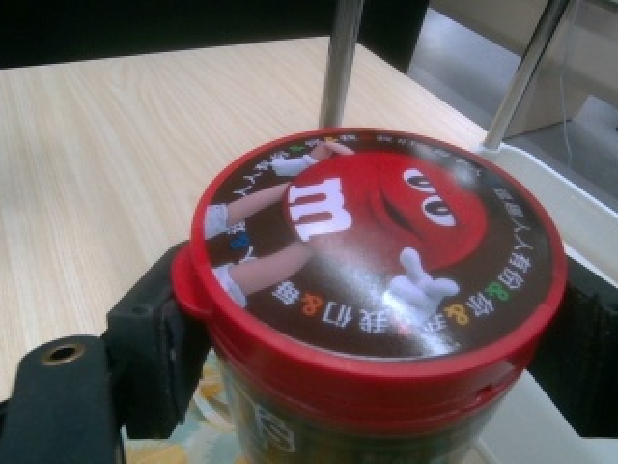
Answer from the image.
Does the red lid near (369,265) fit in 30mm of space side to side? (Y/N)
Answer: N
